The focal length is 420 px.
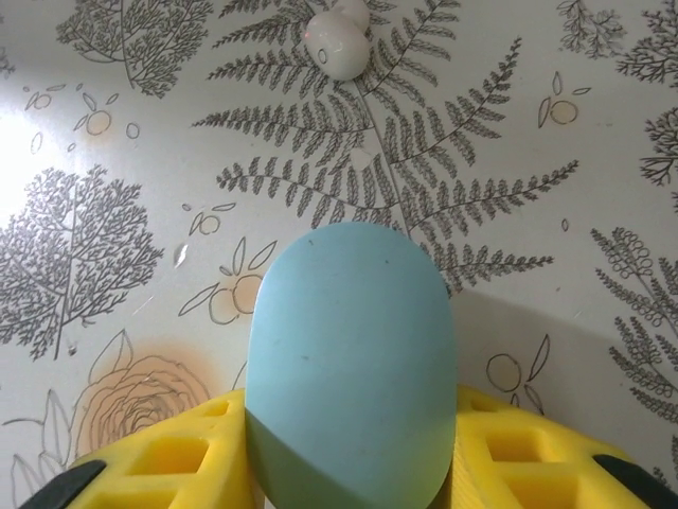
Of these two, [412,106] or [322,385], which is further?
[412,106]

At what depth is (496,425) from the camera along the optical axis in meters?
0.072

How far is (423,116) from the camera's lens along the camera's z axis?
12.0 cm

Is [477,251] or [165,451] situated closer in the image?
[165,451]

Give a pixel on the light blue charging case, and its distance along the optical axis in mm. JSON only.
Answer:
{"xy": [350, 350], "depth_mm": 74}

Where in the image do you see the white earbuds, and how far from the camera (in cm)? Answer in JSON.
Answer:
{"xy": [337, 40], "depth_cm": 11.8}

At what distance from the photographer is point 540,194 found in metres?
0.109

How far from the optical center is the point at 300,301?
77 mm

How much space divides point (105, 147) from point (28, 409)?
0.080 m

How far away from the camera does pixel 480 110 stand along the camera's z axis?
0.388ft

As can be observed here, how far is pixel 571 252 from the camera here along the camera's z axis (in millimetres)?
103

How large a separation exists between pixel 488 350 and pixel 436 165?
0.051m

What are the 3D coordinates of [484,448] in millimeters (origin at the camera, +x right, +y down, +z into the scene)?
(23, 32, 68)

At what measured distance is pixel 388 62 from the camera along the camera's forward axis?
0.127 metres

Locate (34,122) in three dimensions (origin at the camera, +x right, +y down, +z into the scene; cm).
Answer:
(-10.6, -4.5, 14.0)

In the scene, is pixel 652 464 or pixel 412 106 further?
pixel 412 106

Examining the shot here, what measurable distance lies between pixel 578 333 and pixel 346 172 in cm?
7.2

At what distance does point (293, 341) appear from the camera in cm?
7.6

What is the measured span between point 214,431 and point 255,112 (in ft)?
0.308
